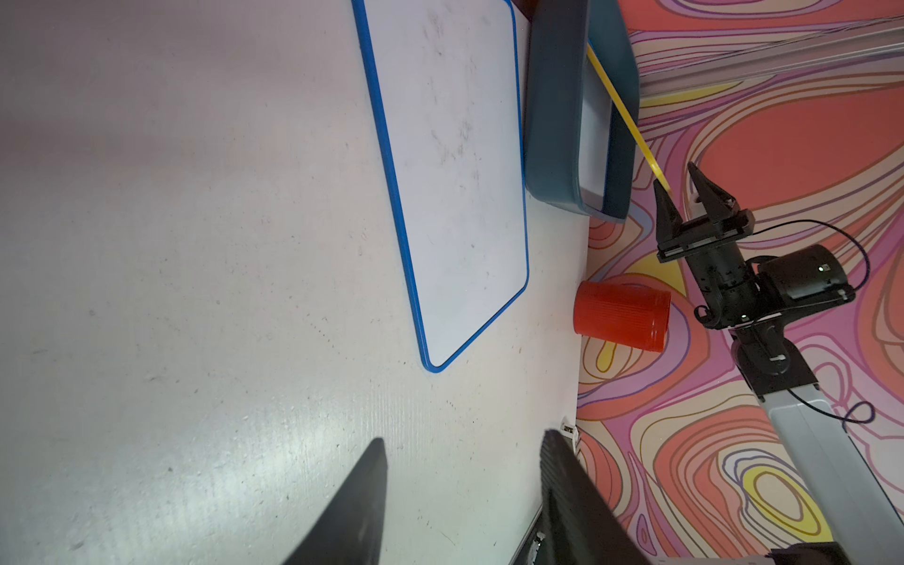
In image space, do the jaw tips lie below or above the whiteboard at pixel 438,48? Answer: In the camera image, the jaw tips are below the whiteboard at pixel 438,48.
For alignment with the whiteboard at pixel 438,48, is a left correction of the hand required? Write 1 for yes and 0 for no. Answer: 1
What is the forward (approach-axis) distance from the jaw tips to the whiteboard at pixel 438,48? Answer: Around 23.9 centimetres forward.
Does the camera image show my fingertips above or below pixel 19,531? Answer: The fingertips appear above pixel 19,531 in the camera image.
